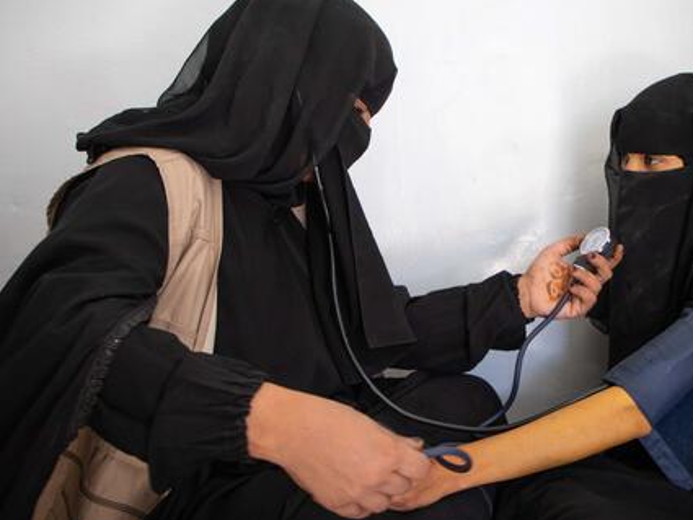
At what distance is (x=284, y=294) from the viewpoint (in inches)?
41.6

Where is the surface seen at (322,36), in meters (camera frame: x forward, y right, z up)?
(0.98, -0.04, 0.37)

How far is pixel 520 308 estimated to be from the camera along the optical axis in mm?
1224

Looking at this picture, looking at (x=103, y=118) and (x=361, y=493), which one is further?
(x=103, y=118)

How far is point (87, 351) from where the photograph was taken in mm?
660

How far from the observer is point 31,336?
2.27 feet

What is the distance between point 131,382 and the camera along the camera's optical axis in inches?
26.2

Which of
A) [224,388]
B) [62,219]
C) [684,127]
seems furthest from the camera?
[684,127]

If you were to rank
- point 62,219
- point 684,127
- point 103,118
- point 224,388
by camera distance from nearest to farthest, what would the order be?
point 224,388 < point 62,219 < point 684,127 < point 103,118

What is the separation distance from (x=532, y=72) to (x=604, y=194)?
0.36 metres

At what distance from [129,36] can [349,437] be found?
117 cm

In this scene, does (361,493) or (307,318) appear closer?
(361,493)

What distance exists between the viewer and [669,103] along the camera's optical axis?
3.49 feet

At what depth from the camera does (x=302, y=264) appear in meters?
1.12

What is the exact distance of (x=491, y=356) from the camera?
5.11 ft

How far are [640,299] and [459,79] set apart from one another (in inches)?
26.6

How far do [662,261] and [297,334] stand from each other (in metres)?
0.69

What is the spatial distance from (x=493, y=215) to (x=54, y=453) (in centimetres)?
112

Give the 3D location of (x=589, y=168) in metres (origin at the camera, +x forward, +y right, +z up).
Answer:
(1.46, 0.62, 0.23)

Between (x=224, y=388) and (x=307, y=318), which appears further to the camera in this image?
(x=307, y=318)

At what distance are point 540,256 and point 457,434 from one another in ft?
1.36

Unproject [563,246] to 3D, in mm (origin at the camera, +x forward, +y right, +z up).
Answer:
(1237, 464, 28)

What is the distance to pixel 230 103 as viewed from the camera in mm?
911
